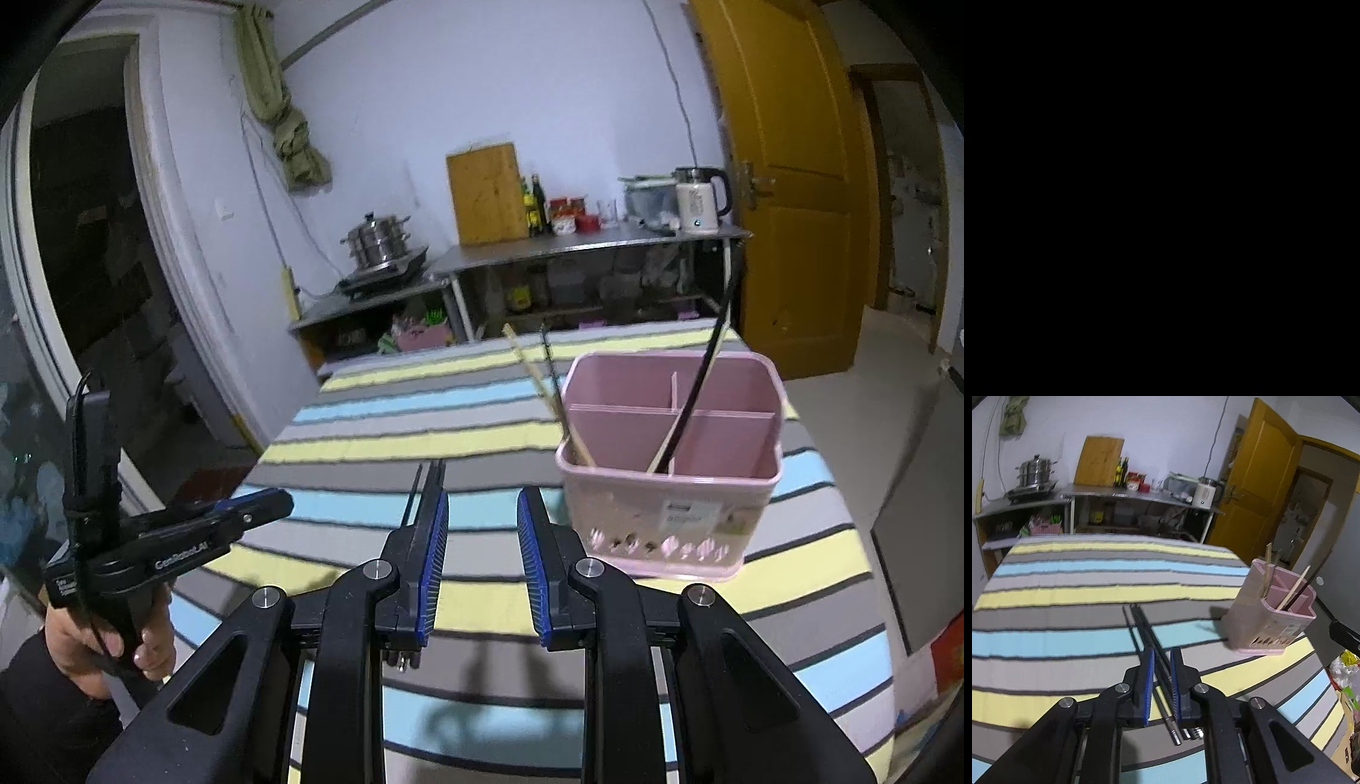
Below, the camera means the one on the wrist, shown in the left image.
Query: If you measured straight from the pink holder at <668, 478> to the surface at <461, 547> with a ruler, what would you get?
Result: 198 mm
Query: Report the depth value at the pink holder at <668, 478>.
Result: 189 mm
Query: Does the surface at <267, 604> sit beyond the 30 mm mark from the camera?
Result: Yes
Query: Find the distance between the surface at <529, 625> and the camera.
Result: 239 mm
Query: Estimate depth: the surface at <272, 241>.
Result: 1284 mm
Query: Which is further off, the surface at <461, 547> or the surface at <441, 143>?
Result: The surface at <441, 143>
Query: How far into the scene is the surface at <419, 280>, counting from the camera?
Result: 1309 mm
